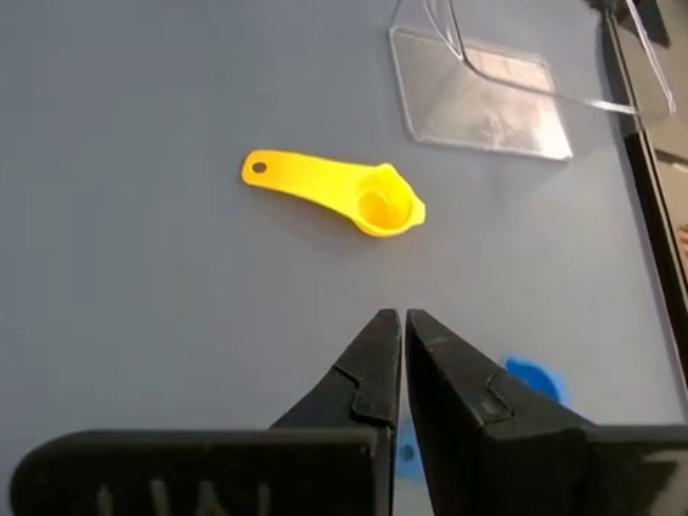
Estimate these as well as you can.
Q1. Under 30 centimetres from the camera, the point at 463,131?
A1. No.

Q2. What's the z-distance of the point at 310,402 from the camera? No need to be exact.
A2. Roughly 7 centimetres.

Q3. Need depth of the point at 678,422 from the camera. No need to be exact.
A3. Roughly 40 centimetres.

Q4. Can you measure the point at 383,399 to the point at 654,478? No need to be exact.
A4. Roughly 4 centimetres.

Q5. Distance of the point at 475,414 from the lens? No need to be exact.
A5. Roughly 6 centimetres.

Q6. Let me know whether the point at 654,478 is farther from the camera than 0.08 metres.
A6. No.

